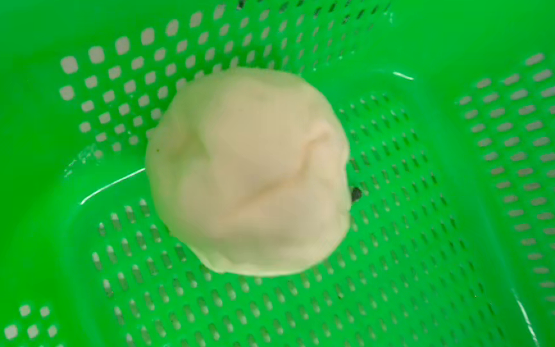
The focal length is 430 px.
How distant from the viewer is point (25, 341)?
0.140 m

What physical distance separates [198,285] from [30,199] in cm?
7.4

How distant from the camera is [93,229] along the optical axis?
0.173m

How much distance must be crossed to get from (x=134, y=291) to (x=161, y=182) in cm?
6.3

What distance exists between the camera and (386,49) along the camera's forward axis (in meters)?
0.204

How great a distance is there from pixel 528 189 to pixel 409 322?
79 millimetres

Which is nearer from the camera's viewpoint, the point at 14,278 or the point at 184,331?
the point at 14,278

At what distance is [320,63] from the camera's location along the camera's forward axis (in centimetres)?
19.1

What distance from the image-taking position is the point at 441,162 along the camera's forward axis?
8.76 inches

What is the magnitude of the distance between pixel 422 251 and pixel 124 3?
174mm

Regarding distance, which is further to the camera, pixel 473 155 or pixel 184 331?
pixel 473 155

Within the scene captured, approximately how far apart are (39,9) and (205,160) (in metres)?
0.056

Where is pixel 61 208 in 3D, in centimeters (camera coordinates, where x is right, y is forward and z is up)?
(-8.6, 16.6, -1.3)

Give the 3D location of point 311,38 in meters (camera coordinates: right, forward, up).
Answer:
(0.012, 0.167, 0.048)

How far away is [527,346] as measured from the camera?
22.3 cm

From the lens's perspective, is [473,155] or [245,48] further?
[473,155]

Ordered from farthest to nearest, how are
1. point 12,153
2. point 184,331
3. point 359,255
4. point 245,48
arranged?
1. point 359,255
2. point 184,331
3. point 245,48
4. point 12,153

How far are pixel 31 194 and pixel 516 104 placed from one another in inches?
7.83

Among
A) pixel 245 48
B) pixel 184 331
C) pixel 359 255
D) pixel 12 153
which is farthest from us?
pixel 359 255

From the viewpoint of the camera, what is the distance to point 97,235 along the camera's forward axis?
0.568 feet

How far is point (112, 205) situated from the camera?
176 millimetres

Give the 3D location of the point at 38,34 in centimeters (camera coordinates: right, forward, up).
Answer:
(-5.7, 9.9, 3.1)

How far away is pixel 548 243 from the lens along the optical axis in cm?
20.5
